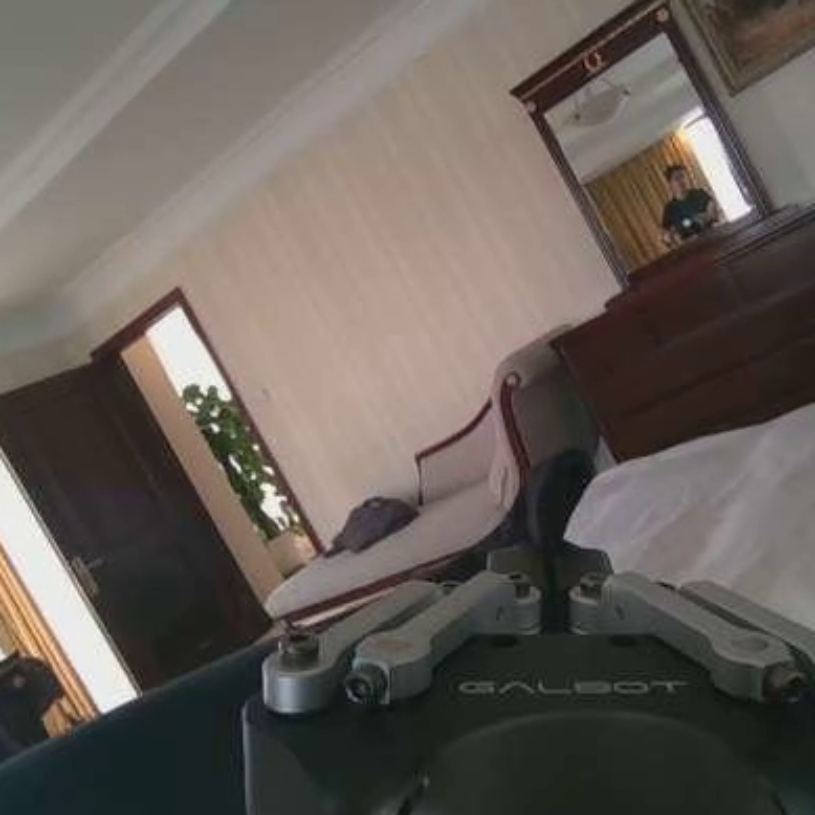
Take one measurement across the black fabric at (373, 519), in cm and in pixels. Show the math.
Physical size ~ 41.9 cm
Edge pixels: (333, 543), (404, 502)
Size in pixels = sqrt((404 - 333)**2 + (543 - 502)**2) = 82 px
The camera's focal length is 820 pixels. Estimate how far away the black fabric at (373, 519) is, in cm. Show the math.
Distance from the camera = focal length * physical size / size in pixels = 820 * 41.9 / 82 = 419.0 cm
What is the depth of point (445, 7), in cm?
356.0
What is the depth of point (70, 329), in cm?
502.6
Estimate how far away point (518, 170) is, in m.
3.641
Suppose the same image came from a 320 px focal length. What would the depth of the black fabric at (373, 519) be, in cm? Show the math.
Distance from the camera = focal length * physical size / size in pixels = 320 * 41.9 / 82 = 163.5 cm
